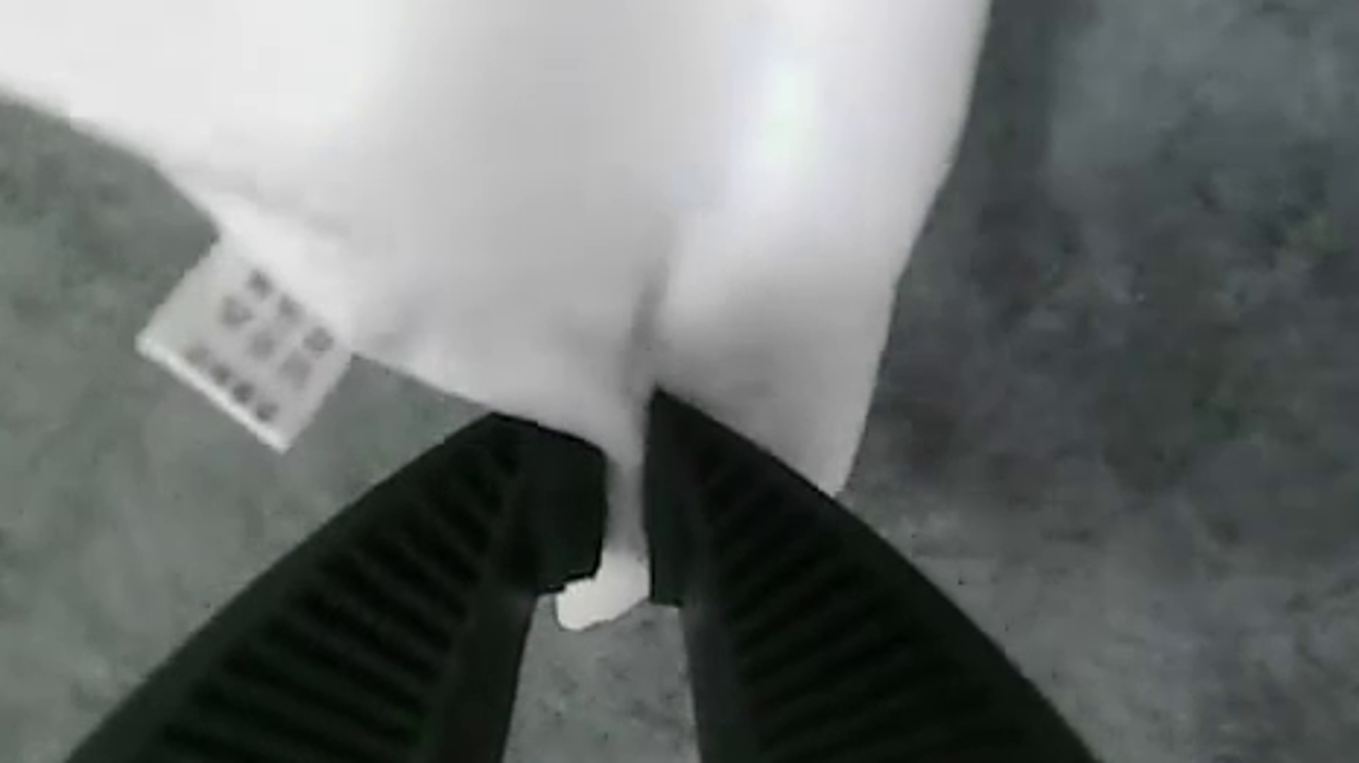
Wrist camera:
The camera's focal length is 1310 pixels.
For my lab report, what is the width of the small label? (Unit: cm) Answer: 1.8 cm
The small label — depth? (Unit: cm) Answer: 13.0 cm
